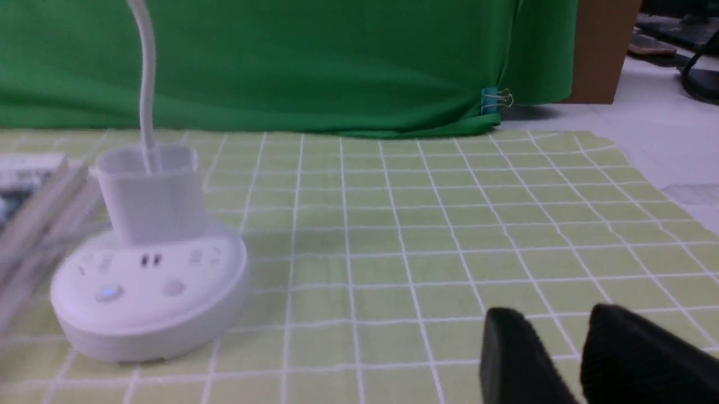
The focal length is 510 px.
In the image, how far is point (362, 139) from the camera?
627mm

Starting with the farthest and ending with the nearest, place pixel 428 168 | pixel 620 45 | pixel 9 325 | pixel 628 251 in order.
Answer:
pixel 620 45 > pixel 428 168 > pixel 628 251 > pixel 9 325

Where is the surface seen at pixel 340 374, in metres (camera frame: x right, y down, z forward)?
(-0.012, 0.105, 0.322)

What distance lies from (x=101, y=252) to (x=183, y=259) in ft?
0.208

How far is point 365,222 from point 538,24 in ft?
1.180

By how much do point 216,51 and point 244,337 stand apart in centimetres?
38.6

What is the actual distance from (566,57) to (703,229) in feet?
0.914

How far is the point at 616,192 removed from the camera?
1.734 feet

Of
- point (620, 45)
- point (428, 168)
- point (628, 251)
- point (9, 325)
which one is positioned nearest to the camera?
point (9, 325)

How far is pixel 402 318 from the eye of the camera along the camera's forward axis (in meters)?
0.365

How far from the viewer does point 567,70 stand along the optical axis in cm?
65.7

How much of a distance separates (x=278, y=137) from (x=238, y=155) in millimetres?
64

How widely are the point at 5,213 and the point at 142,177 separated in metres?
0.136

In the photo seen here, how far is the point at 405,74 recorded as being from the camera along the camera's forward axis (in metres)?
0.626

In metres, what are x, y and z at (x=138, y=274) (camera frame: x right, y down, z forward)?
(-0.155, 0.047, 0.358)

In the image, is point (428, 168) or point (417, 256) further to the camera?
point (428, 168)

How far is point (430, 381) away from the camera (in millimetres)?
319

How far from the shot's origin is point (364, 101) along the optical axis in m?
0.644

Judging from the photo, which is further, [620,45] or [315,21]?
[620,45]

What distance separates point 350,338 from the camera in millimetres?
347

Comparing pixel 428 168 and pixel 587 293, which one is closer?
pixel 587 293

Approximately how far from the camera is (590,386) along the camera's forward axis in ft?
0.401

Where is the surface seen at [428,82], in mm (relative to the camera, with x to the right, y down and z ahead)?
(86, -156, 634)
